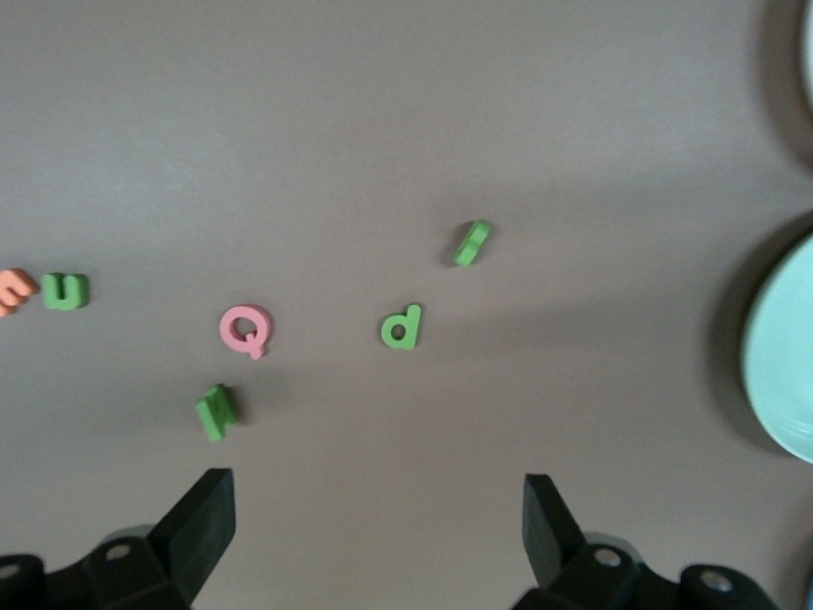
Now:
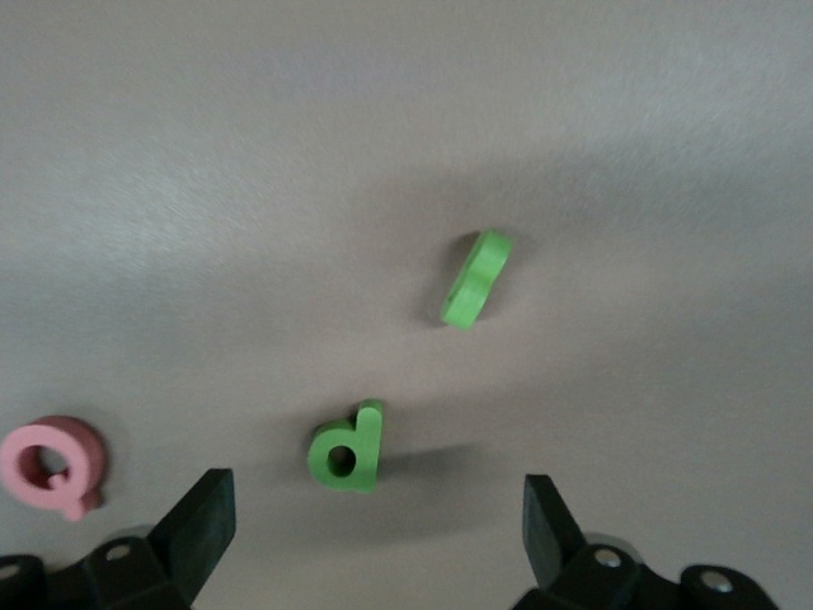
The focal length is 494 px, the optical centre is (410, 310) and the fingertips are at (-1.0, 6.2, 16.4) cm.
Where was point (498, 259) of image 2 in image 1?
[483, 235]
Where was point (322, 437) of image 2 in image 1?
[388, 319]
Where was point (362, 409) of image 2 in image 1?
[410, 307]
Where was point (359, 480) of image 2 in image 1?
[407, 343]
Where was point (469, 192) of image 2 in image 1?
[470, 201]
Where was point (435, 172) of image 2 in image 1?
[452, 189]
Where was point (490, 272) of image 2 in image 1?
[479, 240]
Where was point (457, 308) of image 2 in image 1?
[463, 256]
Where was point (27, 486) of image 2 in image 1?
[233, 338]
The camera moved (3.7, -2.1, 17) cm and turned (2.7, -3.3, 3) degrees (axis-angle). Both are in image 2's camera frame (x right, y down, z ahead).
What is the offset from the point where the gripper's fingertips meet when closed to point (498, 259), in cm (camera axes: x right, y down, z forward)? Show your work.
In image 1: (483, 235)
Lens distortion: small, but the shift is too small to rely on once the turn is undone
Estimated depth ≈ 14.5 cm
Right of the camera = (x − centre x) × depth / focal length = (498 − 410) × 14.5 / 494 = 2.6 cm
Down from the camera = (y − centre y) × depth / focal length = (259 − 310) × 14.5 / 494 = -1.5 cm
From the fingertips = (right, down, depth) − fingertips = (2.6, -1.5, 14.5) − (-1.0, 6.2, 16.4) = (3.6, -7.7, -1.9) cm
Would closing now pinch that exact spot? no
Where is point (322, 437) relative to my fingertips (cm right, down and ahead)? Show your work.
In image 1: (388, 319)
Lens distortion: small
With the camera's turn undone = (388, 319) rotated by (-2.7, 3.3, -3) degrees = (418, 343)
Shift in x = 418 − 322 = 96 px
Pixels from centre = 418 − 410 = 8 px
Depth = (focal length × move right − pixels from centre × move ahead) / shift = (494 × 3.7 − 8 × 17) / 96 = (1827.8 − 136) / 96 = 1691.8 / 96 = 17.6 cm
Right of the camera = (x − centre x) × depth / focal length = (322 − 410) × 17.6 / 494 = -3.1 cm
Down from the camera = (y − centre y) × depth / focal length = (437 − 310) × 17.6 / 494 = 4.5 cm
From the fingertips = (right, down, depth) − fingertips = (-3.1, 4.5, 17.6) − (-1.0, 6.2, 16.4) = (-2.1, -1.7, 1.2) cm
Would closing now pinch that exact spot? maybe
